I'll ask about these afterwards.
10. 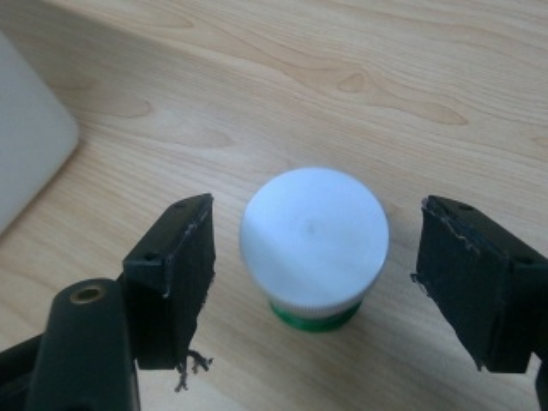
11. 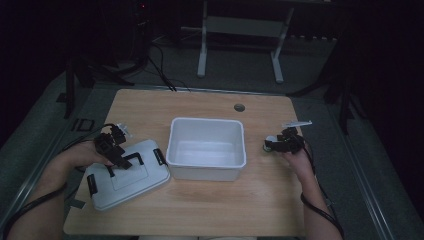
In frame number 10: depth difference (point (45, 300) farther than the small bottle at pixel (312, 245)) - 6 centimetres
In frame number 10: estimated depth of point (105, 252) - 16 centimetres
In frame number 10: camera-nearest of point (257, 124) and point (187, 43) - point (257, 124)
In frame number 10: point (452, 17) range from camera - 20 centimetres
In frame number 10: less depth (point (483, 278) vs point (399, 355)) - point (483, 278)
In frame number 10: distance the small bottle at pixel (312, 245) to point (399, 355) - 7 centimetres
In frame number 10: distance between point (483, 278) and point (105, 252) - 15 centimetres
